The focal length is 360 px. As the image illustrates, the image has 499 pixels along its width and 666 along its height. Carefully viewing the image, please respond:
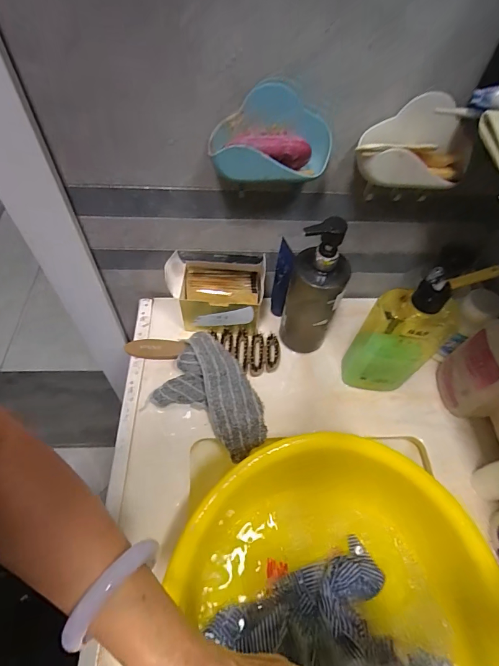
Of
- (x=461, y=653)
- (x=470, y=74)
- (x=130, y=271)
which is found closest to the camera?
(x=470, y=74)

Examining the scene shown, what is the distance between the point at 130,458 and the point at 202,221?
30.7cm

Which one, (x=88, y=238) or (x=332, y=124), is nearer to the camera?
(x=332, y=124)

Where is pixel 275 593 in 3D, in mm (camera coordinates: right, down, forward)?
(30, 303, 424)

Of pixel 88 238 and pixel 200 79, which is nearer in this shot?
pixel 200 79

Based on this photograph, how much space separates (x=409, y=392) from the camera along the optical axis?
0.51 m

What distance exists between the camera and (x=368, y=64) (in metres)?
0.33

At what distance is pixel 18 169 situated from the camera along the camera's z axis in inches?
15.30

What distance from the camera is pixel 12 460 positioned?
241mm

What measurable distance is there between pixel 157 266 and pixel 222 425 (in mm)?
244

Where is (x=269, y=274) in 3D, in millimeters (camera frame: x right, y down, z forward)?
(31, -89, 554)

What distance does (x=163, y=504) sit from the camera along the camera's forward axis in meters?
0.41

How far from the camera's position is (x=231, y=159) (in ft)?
1.15

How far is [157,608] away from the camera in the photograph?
219mm

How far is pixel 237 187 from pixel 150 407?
11.52 inches

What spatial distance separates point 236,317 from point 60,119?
0.970 feet

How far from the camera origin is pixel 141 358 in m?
0.51

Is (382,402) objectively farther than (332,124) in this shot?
Yes

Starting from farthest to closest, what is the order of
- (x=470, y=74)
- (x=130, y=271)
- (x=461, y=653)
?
(x=130, y=271) > (x=461, y=653) > (x=470, y=74)

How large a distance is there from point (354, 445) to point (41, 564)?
30.6 centimetres

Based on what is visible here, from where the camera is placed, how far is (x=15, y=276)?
1463 mm

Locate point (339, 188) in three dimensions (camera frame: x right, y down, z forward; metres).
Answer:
(0.106, -0.171, 0.431)

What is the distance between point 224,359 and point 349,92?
0.32 metres
